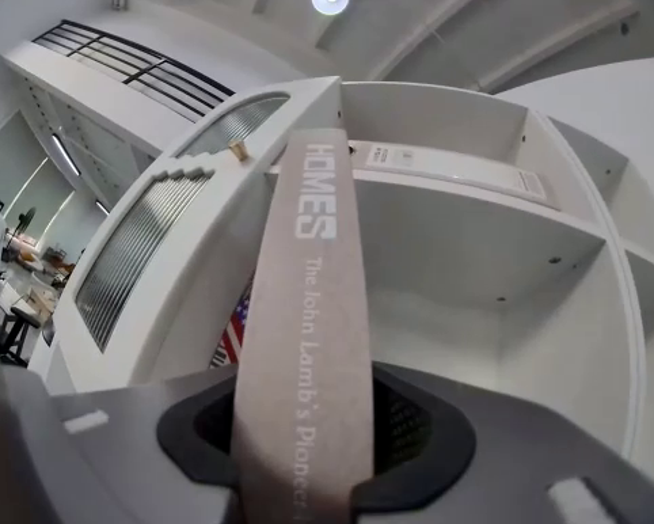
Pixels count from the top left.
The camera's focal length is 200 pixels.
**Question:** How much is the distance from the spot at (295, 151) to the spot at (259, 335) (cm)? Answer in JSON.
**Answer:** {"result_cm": 11.7}

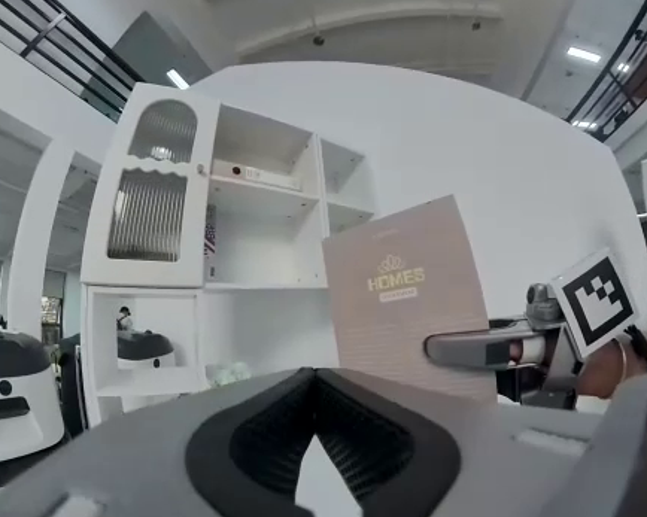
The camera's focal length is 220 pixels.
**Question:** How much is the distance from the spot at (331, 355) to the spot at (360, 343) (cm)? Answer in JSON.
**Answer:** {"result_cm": 90.7}

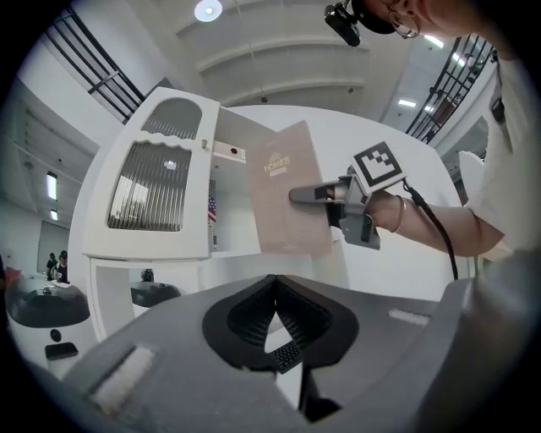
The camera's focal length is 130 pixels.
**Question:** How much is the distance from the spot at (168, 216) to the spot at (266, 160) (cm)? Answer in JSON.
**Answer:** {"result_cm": 26.6}

